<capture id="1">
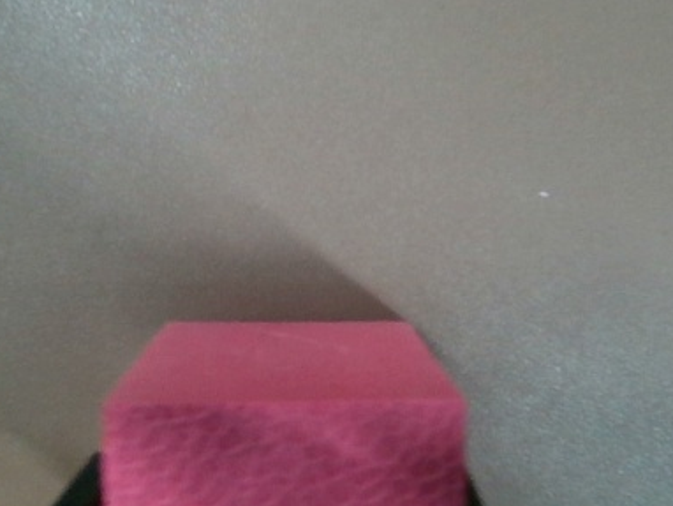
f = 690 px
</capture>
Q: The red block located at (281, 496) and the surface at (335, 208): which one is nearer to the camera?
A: The red block located at (281, 496).
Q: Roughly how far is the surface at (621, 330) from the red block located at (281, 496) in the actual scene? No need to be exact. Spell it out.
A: Eleven centimetres.
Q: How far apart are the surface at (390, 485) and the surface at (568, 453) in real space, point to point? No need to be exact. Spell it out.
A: Nine centimetres.
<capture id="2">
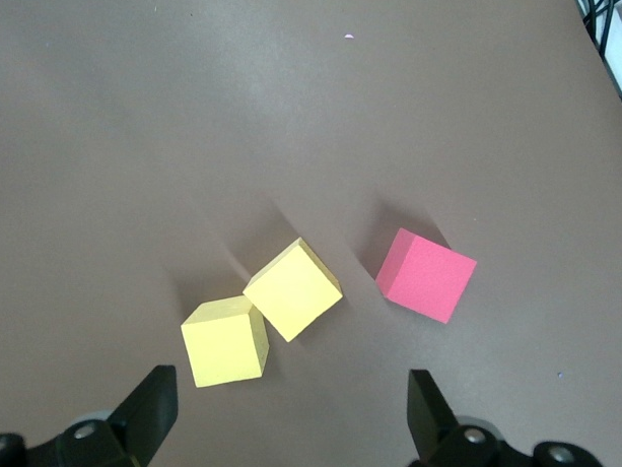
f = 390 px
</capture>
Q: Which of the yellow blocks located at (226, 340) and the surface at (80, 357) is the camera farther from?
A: The surface at (80, 357).
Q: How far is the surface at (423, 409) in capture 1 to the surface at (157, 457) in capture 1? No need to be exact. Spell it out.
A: Four centimetres.
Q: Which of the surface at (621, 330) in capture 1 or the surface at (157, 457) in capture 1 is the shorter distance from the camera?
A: The surface at (157, 457) in capture 1.
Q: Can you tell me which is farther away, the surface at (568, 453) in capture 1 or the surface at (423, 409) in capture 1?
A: The surface at (568, 453) in capture 1.
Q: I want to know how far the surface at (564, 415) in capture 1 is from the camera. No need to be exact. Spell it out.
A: Eighteen centimetres.
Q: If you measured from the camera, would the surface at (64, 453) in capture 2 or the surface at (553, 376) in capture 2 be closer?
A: The surface at (64, 453) in capture 2.
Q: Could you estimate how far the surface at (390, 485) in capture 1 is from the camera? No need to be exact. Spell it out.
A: Eleven centimetres.
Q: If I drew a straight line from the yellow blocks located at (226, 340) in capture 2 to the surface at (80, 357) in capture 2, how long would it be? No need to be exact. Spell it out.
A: Eighteen centimetres.
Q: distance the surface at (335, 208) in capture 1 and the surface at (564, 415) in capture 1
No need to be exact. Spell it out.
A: Eight centimetres.
